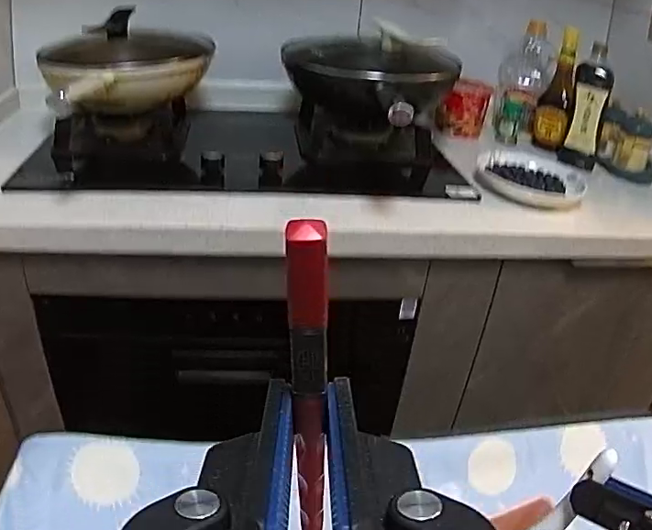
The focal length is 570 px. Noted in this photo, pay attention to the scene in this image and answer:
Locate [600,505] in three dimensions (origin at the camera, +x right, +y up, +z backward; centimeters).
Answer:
(12.4, -10.9, -21.7)

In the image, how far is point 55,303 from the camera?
0.774m

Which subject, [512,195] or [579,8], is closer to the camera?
[512,195]

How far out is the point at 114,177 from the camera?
82.9 centimetres

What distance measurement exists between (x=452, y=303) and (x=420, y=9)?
705mm

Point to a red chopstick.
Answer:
[305, 286]

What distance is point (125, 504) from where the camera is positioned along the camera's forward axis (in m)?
0.412

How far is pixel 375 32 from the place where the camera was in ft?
3.891

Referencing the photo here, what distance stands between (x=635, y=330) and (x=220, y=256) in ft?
2.558

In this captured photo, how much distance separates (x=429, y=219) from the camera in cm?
80.7

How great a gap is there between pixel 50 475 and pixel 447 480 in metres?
0.346

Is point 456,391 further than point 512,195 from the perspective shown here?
Yes

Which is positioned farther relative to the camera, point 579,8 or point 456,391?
point 579,8

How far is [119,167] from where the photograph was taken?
86.0 centimetres

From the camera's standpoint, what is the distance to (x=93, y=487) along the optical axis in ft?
1.374

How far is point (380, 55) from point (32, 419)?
88.0 cm

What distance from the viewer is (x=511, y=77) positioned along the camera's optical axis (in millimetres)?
1232

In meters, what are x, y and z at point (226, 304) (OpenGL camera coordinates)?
(-0.144, -0.058, -0.812)
